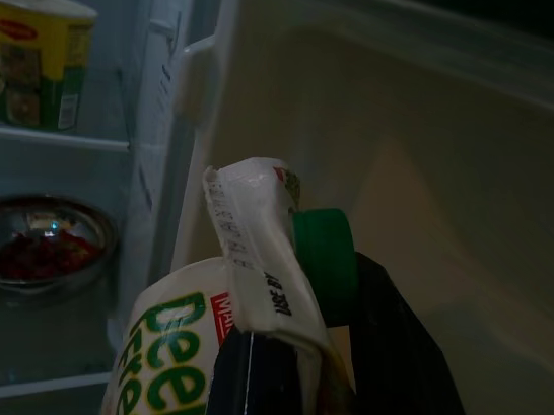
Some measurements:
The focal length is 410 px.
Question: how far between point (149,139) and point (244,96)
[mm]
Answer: 177 millimetres

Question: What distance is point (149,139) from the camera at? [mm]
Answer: 322 millimetres

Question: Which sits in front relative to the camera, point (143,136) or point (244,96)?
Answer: Point (244,96)

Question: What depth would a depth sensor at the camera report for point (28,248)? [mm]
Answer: 473 millimetres

